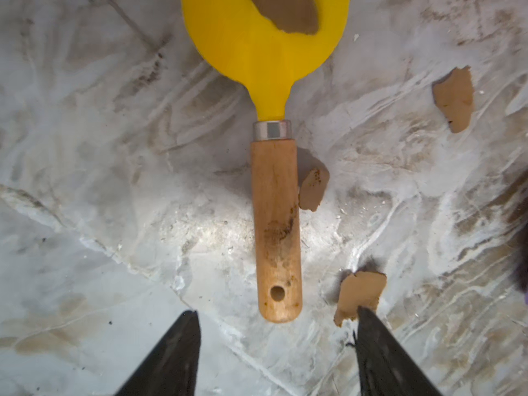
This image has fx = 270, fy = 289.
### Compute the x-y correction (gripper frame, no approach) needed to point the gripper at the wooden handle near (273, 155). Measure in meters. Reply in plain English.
To line the gripper up with the wooden handle near (273, 155) in its own frame, it should move 0.002 meters left and 0.039 meters up.

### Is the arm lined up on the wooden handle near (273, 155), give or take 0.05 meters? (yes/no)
yes

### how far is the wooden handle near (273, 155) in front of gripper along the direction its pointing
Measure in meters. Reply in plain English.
The forward distance from the fingertips along the gripper's pointing direction to the wooden handle near (273, 155) is 0.047 meters.

